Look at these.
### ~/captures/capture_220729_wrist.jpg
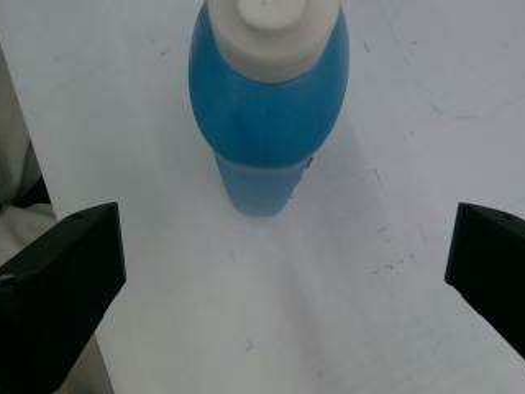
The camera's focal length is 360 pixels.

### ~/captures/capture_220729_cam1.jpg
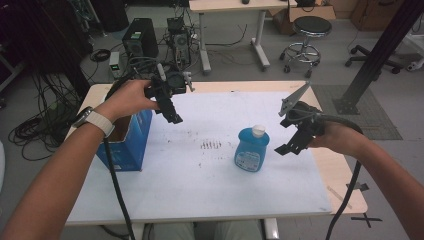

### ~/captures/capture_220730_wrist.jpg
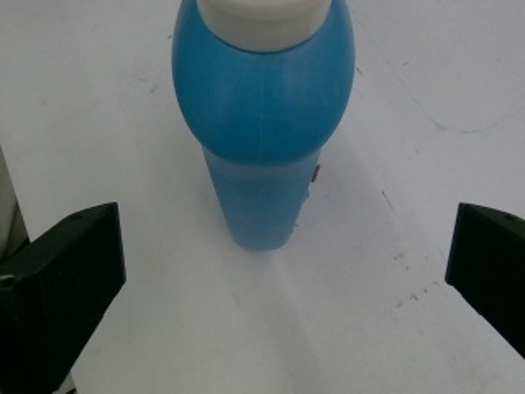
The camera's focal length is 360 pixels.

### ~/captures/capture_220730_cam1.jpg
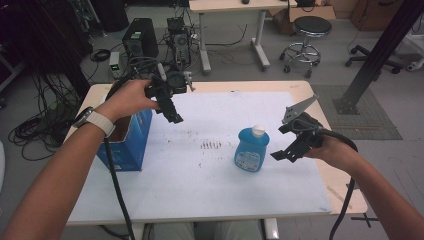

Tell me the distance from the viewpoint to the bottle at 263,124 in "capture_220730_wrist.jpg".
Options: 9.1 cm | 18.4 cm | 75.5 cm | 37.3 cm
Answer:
9.1 cm
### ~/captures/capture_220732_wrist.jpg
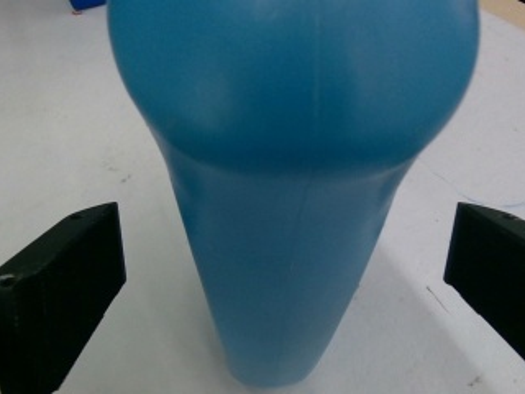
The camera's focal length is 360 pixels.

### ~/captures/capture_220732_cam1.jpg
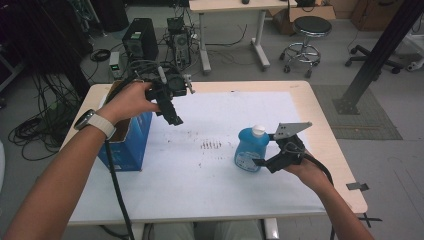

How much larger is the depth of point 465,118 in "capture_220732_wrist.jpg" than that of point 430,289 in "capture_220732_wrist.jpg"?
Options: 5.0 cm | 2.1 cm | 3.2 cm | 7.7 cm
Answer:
7.7 cm
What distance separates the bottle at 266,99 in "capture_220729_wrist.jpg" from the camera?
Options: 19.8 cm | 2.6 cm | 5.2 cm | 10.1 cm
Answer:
10.1 cm
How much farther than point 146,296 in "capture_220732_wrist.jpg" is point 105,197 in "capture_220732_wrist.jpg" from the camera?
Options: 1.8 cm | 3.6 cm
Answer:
3.6 cm
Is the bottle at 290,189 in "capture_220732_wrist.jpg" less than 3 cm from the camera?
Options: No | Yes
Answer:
No
